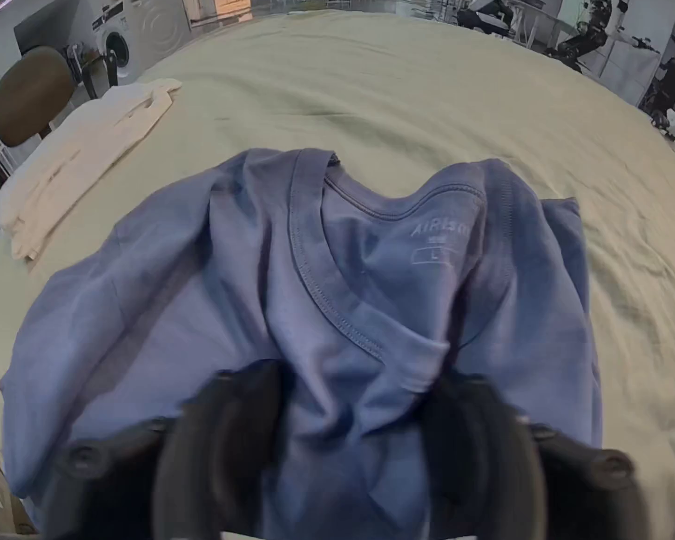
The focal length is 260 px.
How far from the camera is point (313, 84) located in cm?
22.7

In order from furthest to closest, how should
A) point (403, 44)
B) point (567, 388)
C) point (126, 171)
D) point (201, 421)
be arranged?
point (403, 44) → point (126, 171) → point (567, 388) → point (201, 421)

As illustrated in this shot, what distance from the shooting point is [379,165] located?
16.1 cm

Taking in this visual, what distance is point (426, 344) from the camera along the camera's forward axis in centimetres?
11.3

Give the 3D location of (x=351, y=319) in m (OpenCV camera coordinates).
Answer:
(0.007, 0.026, 0.138)

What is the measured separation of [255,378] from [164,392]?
76mm

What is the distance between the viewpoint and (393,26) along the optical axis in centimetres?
41.5

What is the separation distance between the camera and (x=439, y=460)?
93 millimetres

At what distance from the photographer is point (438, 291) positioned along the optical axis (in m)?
0.12

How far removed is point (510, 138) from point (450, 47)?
1.085 ft

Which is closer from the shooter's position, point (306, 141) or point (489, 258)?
point (489, 258)

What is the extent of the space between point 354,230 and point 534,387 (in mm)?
146

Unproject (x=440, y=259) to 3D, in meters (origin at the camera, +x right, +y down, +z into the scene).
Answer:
(0.048, -0.005, 0.117)

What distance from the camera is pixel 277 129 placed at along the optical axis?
185 mm

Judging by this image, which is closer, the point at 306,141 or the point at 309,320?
the point at 309,320

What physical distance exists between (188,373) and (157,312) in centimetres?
4.9

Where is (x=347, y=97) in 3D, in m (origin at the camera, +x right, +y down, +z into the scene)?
(0.008, -0.159, 0.210)

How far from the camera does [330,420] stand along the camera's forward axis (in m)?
0.12

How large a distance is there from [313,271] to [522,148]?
0.21 meters

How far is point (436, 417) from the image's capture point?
10.7 centimetres

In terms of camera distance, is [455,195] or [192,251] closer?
[455,195]

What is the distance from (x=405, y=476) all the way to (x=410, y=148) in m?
0.20

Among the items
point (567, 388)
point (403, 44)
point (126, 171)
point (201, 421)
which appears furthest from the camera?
point (403, 44)
